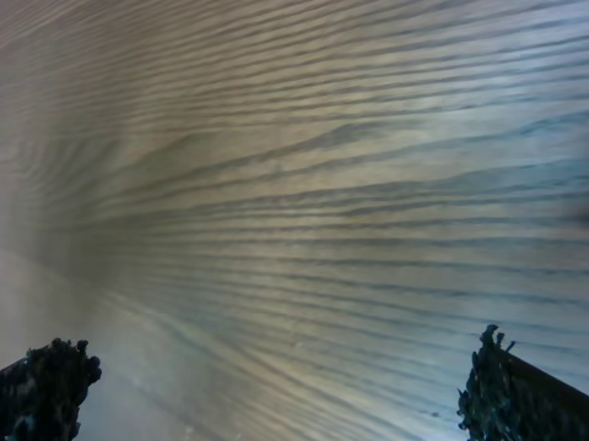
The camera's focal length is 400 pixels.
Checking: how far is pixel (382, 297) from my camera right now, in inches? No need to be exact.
around 7 inches
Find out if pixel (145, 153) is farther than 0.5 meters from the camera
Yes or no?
no
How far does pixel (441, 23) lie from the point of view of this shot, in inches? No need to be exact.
around 5 inches
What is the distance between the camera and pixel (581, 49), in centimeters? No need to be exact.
around 12 centimeters
